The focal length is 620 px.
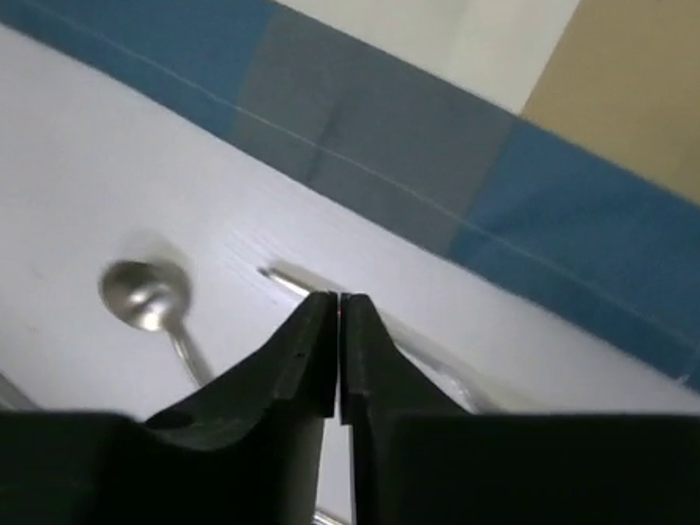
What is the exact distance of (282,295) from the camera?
34.9 cm

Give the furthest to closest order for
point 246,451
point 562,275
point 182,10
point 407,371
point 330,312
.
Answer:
point 182,10
point 562,275
point 330,312
point 407,371
point 246,451

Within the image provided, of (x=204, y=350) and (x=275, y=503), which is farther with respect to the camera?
(x=204, y=350)

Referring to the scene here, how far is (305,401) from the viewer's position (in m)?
0.11

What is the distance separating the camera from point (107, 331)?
39.7cm

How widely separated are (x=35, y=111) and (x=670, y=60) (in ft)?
1.18

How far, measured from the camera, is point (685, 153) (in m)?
0.27

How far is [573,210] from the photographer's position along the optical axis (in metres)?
0.29

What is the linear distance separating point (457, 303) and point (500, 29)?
0.444 feet

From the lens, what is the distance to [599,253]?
288 millimetres

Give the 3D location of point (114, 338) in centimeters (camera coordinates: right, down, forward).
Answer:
(-14.9, 4.8, 39.6)

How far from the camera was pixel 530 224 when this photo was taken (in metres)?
0.30

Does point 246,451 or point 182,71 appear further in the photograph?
point 182,71

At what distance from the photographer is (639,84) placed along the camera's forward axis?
268 millimetres

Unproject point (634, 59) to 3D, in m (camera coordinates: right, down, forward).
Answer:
(0.127, -0.090, 0.267)

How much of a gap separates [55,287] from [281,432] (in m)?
0.36

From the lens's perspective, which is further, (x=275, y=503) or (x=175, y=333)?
(x=175, y=333)

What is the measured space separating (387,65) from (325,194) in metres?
0.07

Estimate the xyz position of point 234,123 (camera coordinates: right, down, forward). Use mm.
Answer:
(-64, -76, 338)

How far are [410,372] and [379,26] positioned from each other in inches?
9.65

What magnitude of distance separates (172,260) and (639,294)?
0.835ft

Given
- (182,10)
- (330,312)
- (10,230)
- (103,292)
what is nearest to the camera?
(330,312)

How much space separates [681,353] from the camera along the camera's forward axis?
28.5 centimetres
